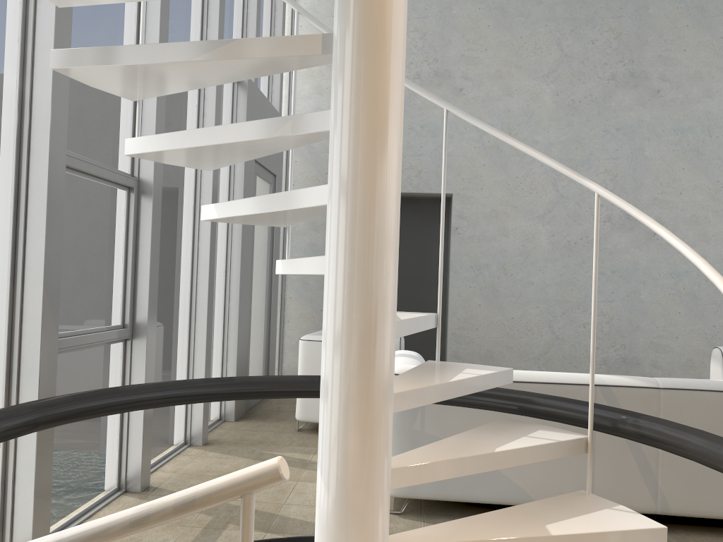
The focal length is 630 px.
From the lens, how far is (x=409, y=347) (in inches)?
279

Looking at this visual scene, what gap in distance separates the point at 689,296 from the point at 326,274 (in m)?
5.95

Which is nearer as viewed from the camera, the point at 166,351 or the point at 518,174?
the point at 166,351

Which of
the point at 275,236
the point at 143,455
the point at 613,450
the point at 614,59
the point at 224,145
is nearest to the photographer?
the point at 224,145

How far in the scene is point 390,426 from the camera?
5.44 ft

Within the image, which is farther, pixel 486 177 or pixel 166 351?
pixel 486 177

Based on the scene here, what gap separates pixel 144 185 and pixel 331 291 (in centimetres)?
197

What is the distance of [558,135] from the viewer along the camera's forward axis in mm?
6634

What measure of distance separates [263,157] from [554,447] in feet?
13.1

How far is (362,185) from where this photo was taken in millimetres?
1609

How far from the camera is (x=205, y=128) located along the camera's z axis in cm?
200

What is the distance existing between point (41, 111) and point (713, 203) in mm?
6371

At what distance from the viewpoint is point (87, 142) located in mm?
2804

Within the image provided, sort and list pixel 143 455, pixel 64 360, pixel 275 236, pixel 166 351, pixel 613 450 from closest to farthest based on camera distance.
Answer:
1. pixel 64 360
2. pixel 613 450
3. pixel 143 455
4. pixel 166 351
5. pixel 275 236

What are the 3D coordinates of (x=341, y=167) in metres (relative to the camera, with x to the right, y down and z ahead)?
(-0.05, -0.27, 1.63)

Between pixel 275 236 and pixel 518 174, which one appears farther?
pixel 518 174

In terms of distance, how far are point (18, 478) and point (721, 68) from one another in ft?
23.4

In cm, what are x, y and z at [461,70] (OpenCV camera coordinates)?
(108, -216, 674)

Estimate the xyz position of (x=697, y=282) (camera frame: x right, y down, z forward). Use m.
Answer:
(3.47, 0.12, 6.48)

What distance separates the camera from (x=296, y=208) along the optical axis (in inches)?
75.9

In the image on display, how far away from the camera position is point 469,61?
6735mm

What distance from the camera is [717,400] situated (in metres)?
2.89

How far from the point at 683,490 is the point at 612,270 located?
156 inches
